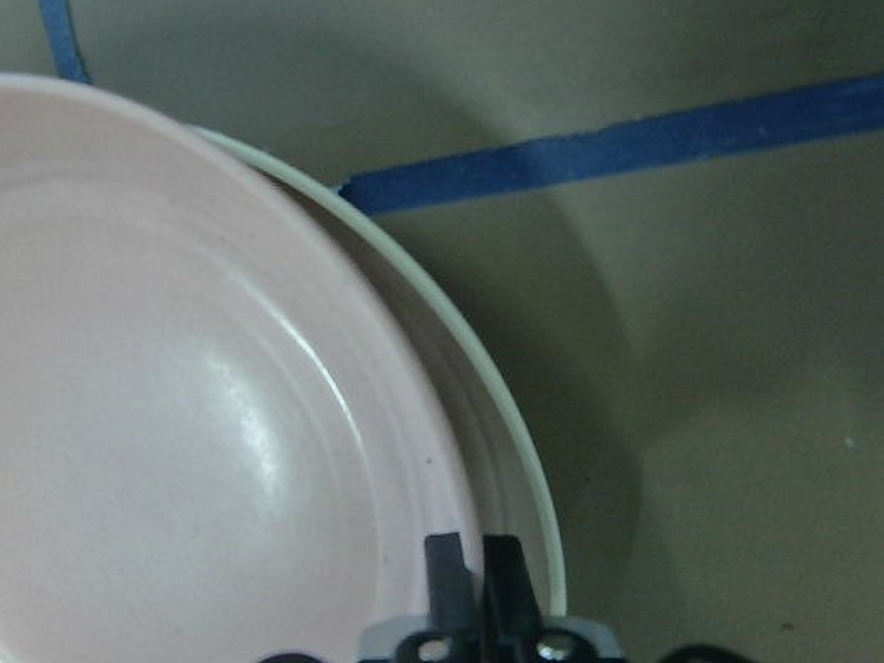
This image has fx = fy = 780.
jaw tips to the pink plate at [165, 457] forward along the tool axis: 1.9 centimetres.
the pink plate vert. offset from the gripper axis, wrist cam: Up: 2.1 centimetres.
